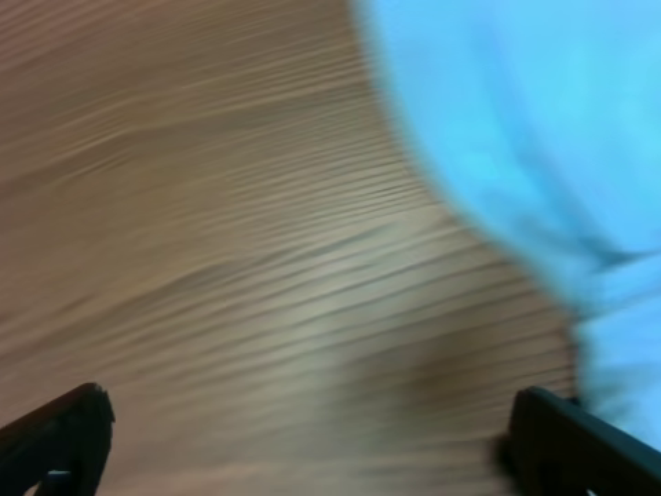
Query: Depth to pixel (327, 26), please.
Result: 27.8 cm.
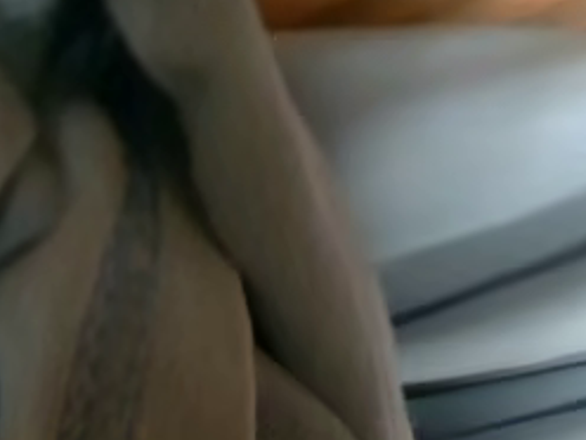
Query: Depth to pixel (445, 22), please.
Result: 15.4 cm.
